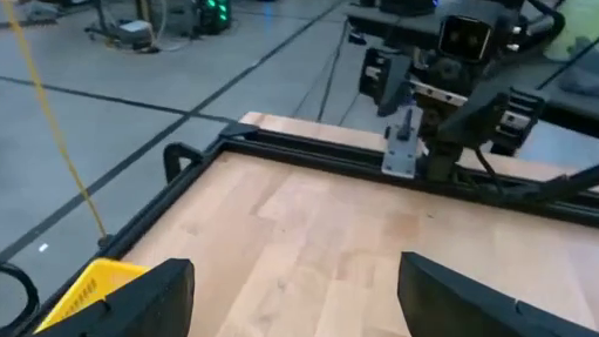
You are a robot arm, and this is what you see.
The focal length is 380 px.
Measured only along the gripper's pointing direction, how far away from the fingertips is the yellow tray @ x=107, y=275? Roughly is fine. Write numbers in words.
ten inches
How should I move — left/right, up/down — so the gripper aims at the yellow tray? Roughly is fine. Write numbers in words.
left by seven inches and down by six inches
